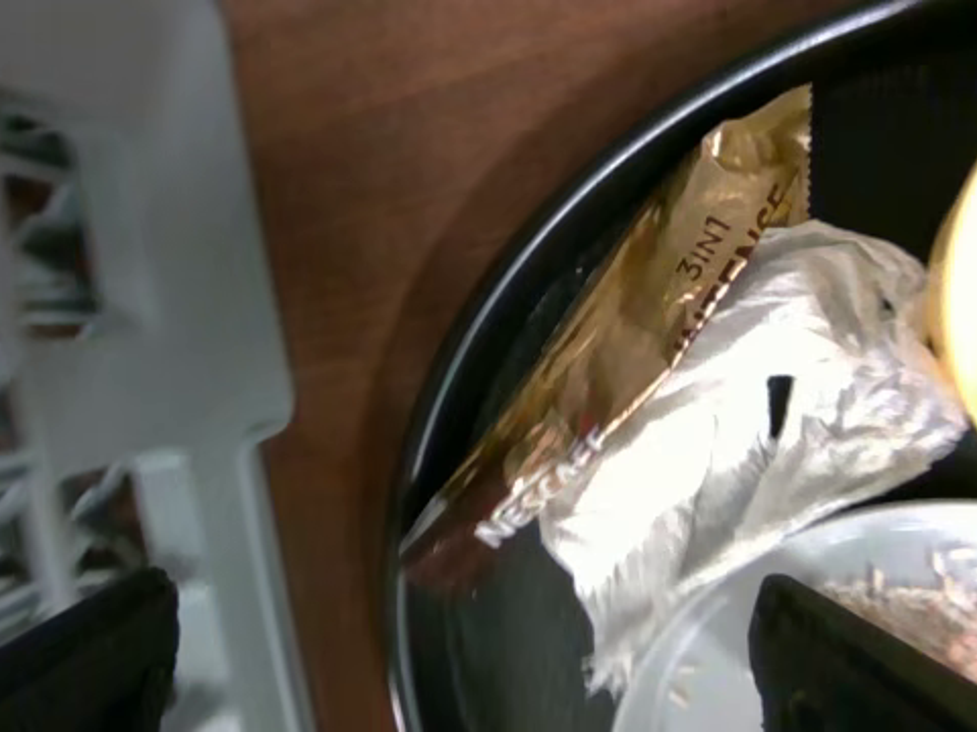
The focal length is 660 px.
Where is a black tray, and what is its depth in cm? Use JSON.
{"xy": [491, 649], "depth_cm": 22.8}
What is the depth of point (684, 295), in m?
0.17
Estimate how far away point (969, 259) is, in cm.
15.3
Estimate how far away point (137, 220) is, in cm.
20.7
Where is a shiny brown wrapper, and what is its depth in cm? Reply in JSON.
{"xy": [735, 192], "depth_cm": 17.1}
